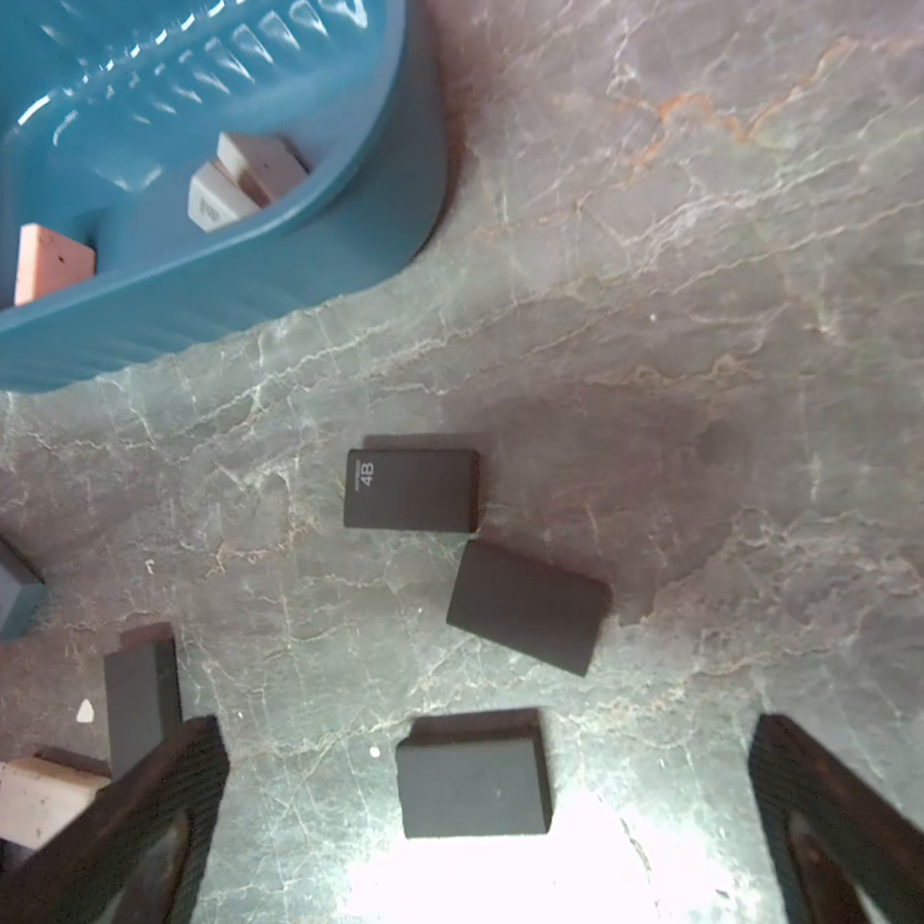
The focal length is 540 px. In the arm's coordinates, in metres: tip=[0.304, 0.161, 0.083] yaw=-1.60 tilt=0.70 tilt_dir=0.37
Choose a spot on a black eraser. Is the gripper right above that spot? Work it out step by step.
Black eraser: pixel (471, 778)
Where the gripper would land: (557, 674)
Gap right in the image ≈ -0.026 m
Gap up in the image ≈ -0.029 m
Image right, in the arm's axes = (cos(yaw), sin(yaw)) = (cos(-1.60), sin(-1.60)) = (-0.029, -1.000)
Image up, in the arm's axes = (-sin(yaw), cos(yaw)) = (1.000, -0.029)
Move = gap right × image right + gap up × image up = -0.026 × (-0.029, -1.000) + (-0.029) × (1.000, -0.029) = (-0.028, 0.027) m
New position = tip + move = (0.304, 0.161) + (-0.028, 0.027) = (0.276, 0.188) m
Length of the move = √((-0.028)² + 0.027²) = 0.039 m
Lined up (within 0.02 m)? 0.039 ≥ 0.02, so no
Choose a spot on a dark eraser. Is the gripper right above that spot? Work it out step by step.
Dark eraser: pixel (407, 487)
Where the gripper would land: (557, 674)
Gap right in the image ≈ -0.049 m
Gap up in the image ≈ 0.052 m
Image right, in the arm's axes = (cos(yaw), sin(yaw)) = (cos(-1.60), sin(-1.60)) = (-0.029, -1.000)
Image up, in the arm's axes = (-sin(yaw), cos(yaw)) = (1.000, -0.029)
Move = gap right × image right + gap up × image up = -0.049 × (-0.029, -1.000) + 0.052 × (1.000, -0.029) = (0.053, 0.047) m
New position = tip + move = (0.304, 0.161) + (0.053, 0.047) = (0.357, 0.208) m
Length of the move = √(0.053² + 0.047²) = 0.071 m
Lined up (within 0.02 m)? 0.071 ≥ 0.02, so no
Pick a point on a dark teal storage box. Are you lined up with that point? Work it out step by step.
Dark teal storage box: pixel (12, 101)
Where the gripper would land: (557, 674)
Gap right in the image ≈ -0.250 m
Gap up in the image ≈ 0.224 m
Image right, in the arm's axes = (cos(yaw), sin(yaw)) = (cos(-1.60), sin(-1.60)) = (-0.029, -1.000)
Image up, in the arm's axes = (-sin(yaw), cos(yaw)) = (1.000, -0.029)
Move = gap right × image right + gap up × image up = -0.250 × (-0.029, -1.000) + 0.224 × (1.000, -0.029) = (0.231, 0.244) m
New position = tip + move = (0.304, 0.161) + (0.231, 0.244) = (0.535, 0.405) m
Length of the move = √(0.231² + 0.244²) = 0.336 m
Lined up (within 0.02 m)? 0.336 ≥ 0.02, so no
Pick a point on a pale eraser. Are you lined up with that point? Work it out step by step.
Pale eraser: pixel (55, 264)
Where the gripper would land: (557, 674)
Gap right in the image ≈ -0.201 m
Gap up in the image ≈ 0.139 m
Image right, in the arm's axes = (cos(yaw), sin(yaw)) = (cos(-1.60), sin(-1.60)) = (-0.029, -1.000)
Image up, in the arm's axes = (-sin(yaw), cos(yaw)) = (1.000, -0.029)
Move = gap right × image right + gap up × image up = -0.201 × (-0.029, -1.000) + 0.139 × (1.000, -0.029) = (0.145, 0.197) m
New position = tip + move = (0.304, 0.161) + (0.145, 0.197) = (0.449, 0.358) m
Length of the move = √(0.145² + 0.197²) = 0.245 m
Lined up (within 0.02 m)? 0.245 ≥ 0.02, so no
